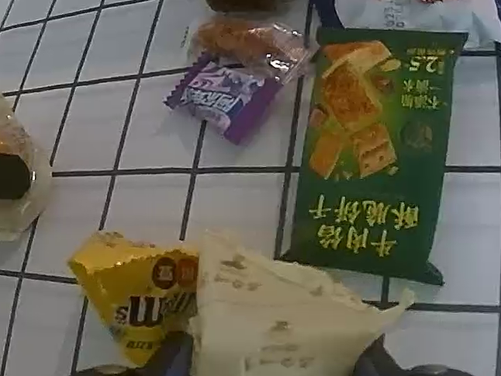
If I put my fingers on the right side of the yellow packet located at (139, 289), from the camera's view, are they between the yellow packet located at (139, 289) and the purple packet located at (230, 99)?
yes
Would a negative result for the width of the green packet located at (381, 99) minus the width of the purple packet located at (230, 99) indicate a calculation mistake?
yes
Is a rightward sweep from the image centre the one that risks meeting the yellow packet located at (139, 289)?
no
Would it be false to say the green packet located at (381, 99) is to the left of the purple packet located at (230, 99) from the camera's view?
yes
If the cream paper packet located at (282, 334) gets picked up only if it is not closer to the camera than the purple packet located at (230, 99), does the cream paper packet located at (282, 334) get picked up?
no
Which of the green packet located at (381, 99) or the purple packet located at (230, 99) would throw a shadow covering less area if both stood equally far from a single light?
the purple packet
